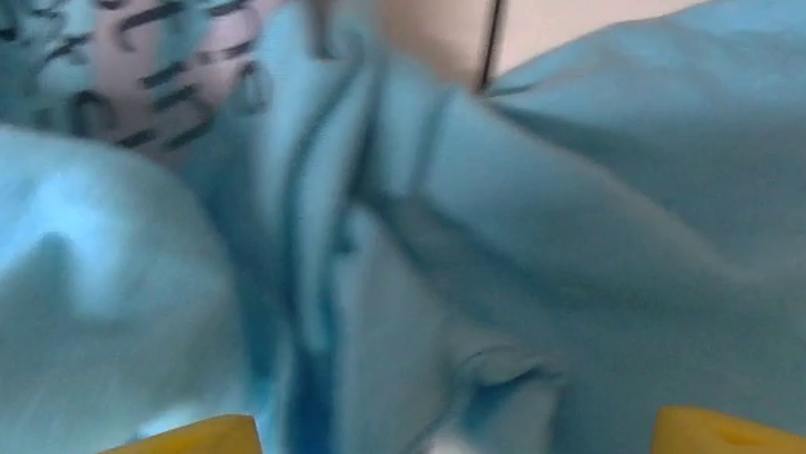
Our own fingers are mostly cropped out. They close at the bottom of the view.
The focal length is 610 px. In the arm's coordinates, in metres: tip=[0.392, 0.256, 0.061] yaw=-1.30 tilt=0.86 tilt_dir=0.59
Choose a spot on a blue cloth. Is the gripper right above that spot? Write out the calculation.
Blue cloth: pixel (283, 227)
Going straight down, the gripper lands at: (512, 441)
Gap right in the image ≈ -0.049 m
Gap up in the image ≈ 0.048 m
Image right, in the arm's axes = (cos(yaw), sin(yaw)) = (cos(-1.30), sin(-1.30)) = (0.267, -0.964)
Image up, in the arm's axes = (-sin(yaw), cos(yaw)) = (0.964, 0.267)
Move = gap right × image right + gap up × image up = -0.049 × (0.267, -0.964) + 0.048 × (0.964, 0.267) = (0.033, 0.060) m
New position = tip + move = (0.392, 0.256) + (0.033, 0.060) = (0.425, 0.316) m
Distance to move = √(0.033² + 0.060²) = 0.068 m
Lined up (within 0.02 m)? 0.068 ≥ 0.02, so no
